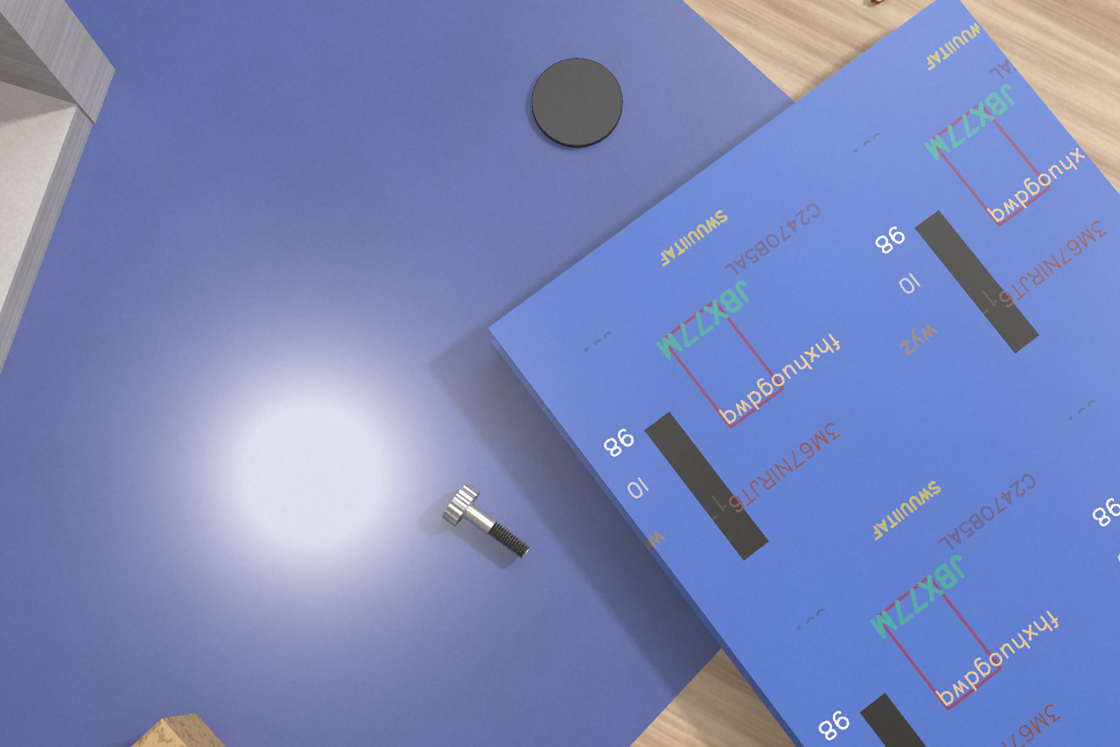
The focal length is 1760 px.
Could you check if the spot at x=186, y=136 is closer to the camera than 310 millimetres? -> no
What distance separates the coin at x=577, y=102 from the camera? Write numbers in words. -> four hundred eight millimetres
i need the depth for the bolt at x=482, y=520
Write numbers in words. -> three hundred eighty-seven millimetres
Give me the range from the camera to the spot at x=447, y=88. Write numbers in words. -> four hundred ten millimetres
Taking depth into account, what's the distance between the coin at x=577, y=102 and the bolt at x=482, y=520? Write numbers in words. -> one hundred millimetres
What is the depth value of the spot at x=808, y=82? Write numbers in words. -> four hundred twelve millimetres
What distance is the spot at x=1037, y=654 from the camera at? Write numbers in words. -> three hundred seventy-three millimetres
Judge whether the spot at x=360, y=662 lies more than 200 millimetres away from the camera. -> yes
